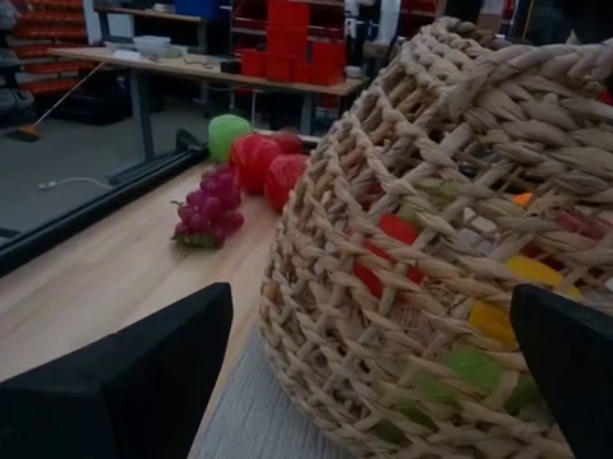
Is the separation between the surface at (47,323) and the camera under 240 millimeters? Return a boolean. false
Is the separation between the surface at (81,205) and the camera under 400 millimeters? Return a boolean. false
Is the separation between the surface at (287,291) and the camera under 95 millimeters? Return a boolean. false
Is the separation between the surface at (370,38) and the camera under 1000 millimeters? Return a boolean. false
